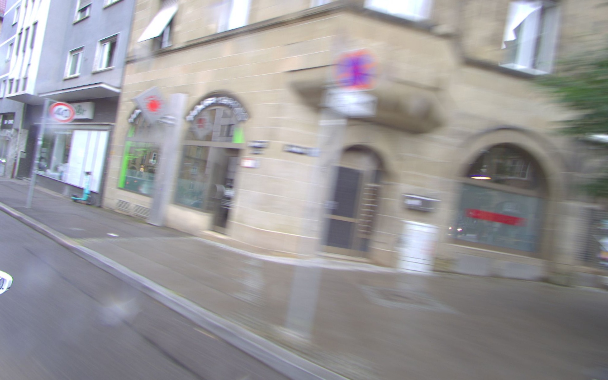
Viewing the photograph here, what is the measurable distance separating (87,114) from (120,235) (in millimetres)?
9206

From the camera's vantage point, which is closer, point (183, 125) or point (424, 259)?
point (424, 259)

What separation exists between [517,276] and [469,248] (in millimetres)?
1356

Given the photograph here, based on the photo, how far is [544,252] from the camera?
7951 mm

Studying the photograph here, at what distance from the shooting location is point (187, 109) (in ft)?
30.0

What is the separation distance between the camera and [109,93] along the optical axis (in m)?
12.1

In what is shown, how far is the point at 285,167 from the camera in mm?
6930

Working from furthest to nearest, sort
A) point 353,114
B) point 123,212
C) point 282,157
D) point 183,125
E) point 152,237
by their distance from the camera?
1. point 123,212
2. point 183,125
3. point 152,237
4. point 282,157
5. point 353,114

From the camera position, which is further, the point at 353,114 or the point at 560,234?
the point at 560,234

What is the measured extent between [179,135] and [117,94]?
493cm

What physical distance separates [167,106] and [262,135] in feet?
12.1

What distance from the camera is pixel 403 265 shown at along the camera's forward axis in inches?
277

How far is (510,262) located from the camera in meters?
7.71

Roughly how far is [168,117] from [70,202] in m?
6.35

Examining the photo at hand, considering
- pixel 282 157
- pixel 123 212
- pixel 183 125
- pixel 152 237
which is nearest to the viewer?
pixel 282 157

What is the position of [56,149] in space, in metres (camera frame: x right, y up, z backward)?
(-14.62, 2.74, -18.36)

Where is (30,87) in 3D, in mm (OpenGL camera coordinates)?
(-13680, 5308, -15530)

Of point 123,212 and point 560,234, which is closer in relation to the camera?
point 560,234

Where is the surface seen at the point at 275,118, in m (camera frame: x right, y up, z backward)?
(-0.67, 1.73, -7.04)

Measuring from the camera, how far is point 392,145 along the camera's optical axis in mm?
7273

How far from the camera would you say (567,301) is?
647 cm

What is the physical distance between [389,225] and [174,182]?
6.18 metres

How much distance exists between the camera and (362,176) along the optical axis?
7.60 meters
